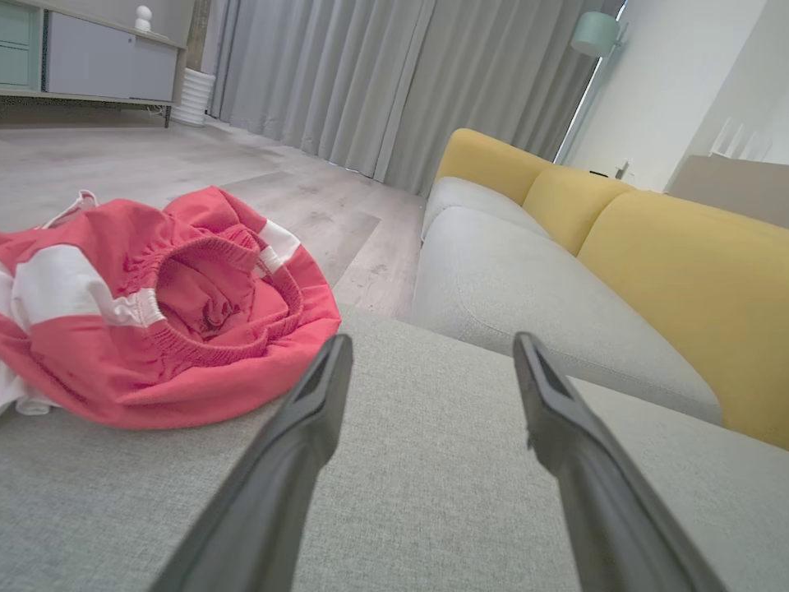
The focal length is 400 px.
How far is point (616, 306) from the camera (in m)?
0.992
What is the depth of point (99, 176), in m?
1.468
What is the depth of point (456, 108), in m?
3.394
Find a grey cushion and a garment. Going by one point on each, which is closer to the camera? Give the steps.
Grey cushion: pixel (501, 282), depth ≈ 81.2 cm
Garment: pixel (140, 315), depth ≈ 22.0 cm
Comparison: 22.0 < 81.2
Closer to the camera: garment
